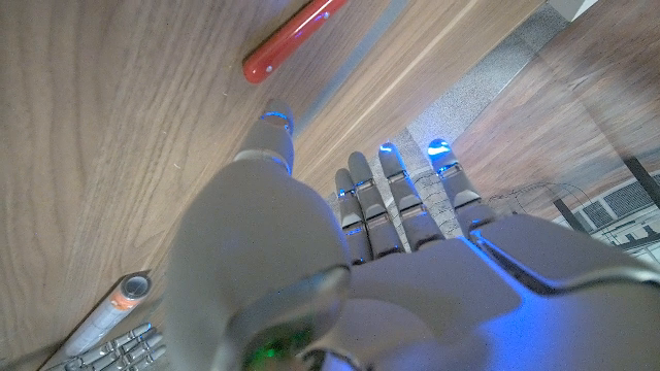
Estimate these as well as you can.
Q: Is the roll at (113, 303) farther from the camera than the red handle at (294, 37), or is it the other way around?
A: The roll.
Q: Which lies at a shorter distance from the camera: the point at (355, 14) or the point at (142, 59)?
A: The point at (142, 59).
Q: The point at (92, 353) is how far from the camera in centimeters?
A: 43 centimeters.
Q: Tell me the distance between the camera and the point at (59, 251). In centimeters, please.
A: 22 centimeters.
